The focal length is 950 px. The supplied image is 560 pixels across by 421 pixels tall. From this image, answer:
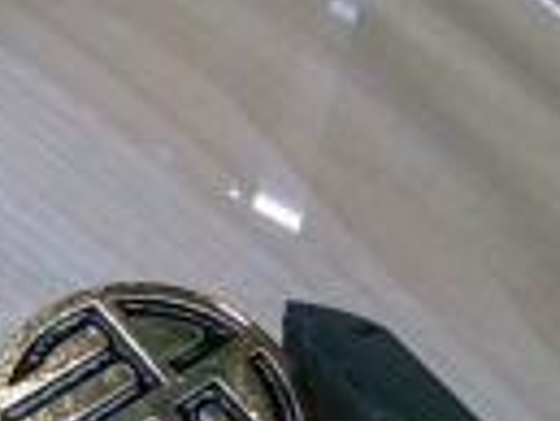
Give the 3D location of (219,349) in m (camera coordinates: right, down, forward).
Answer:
(-0.006, 0.014, 0.096)

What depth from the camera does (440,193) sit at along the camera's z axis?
0.196 metres

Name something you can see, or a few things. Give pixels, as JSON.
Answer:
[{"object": "clear rounded-rectangle plastic lid", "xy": [440, 119]}]

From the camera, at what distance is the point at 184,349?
9.5cm

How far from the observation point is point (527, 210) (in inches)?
7.84

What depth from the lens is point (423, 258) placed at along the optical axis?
18.7cm

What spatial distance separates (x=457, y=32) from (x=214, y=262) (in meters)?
0.081

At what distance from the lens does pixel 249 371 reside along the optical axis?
0.095 m

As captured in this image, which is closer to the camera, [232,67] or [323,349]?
[323,349]

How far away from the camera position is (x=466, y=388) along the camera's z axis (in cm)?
17.5

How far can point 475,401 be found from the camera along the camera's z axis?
0.571ft

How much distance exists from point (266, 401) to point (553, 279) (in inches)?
4.38

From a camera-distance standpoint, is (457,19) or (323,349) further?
(457,19)

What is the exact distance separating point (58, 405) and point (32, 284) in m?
0.078

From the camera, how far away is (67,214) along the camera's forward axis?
0.564ft

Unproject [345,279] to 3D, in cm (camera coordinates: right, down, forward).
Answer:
(1.1, 1.3, 18.0)

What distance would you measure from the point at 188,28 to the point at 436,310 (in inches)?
3.00
